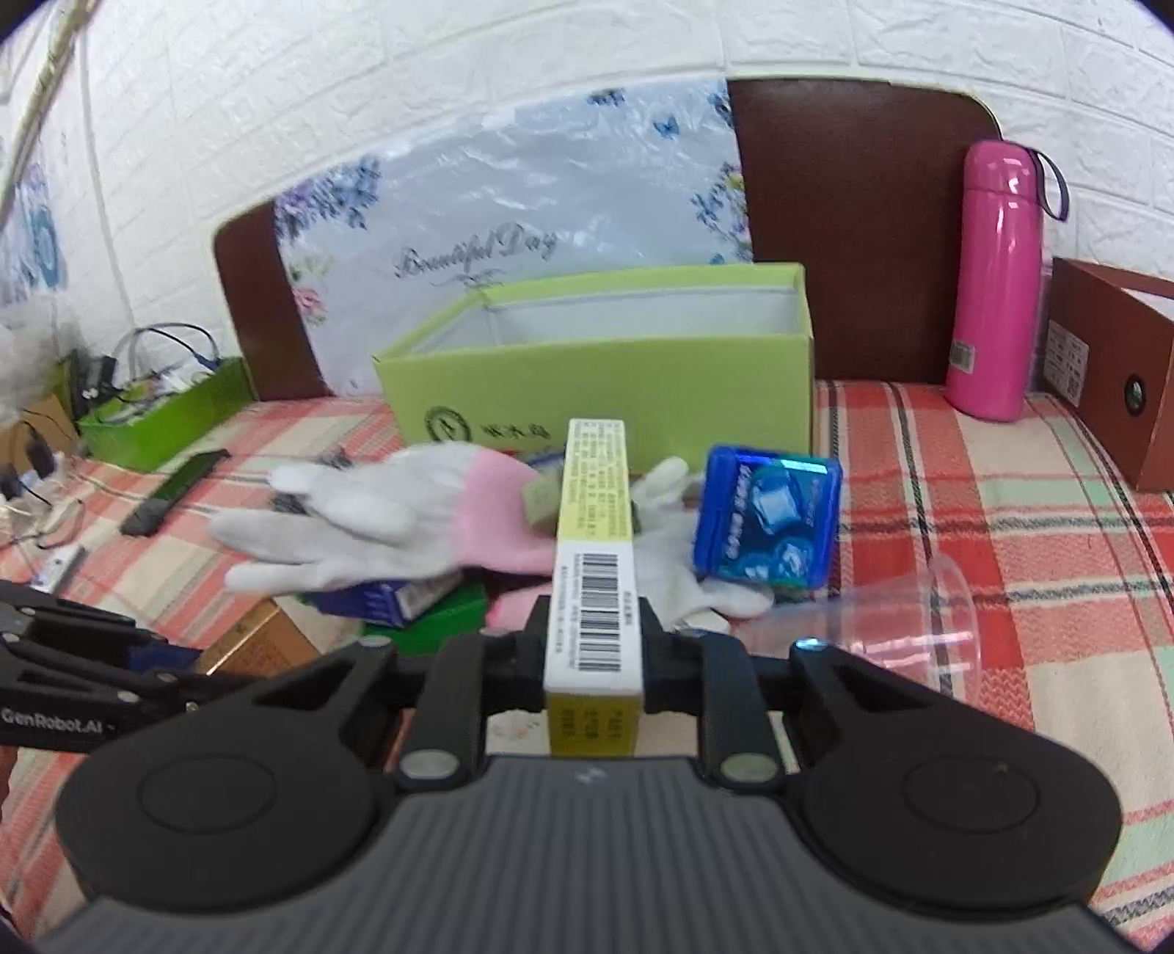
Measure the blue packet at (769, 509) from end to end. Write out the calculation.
Actual size ≈ 5.4 cm
Edges: (759, 584), (778, 453)
Apparent size = √((778 - 759)² + (584 - 453)²) = 132 px
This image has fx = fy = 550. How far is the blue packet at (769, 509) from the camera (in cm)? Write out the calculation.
Depth = focal length × actual size / apparent size = 550 × 5.4 / 132 = 22.5 cm
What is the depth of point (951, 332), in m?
0.360
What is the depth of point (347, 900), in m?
0.033
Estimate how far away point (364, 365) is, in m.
0.570
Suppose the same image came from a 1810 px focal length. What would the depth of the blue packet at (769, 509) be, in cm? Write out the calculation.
Depth = focal length × actual size / apparent size = 1810 × 5.4 / 132 = 74.0 cm
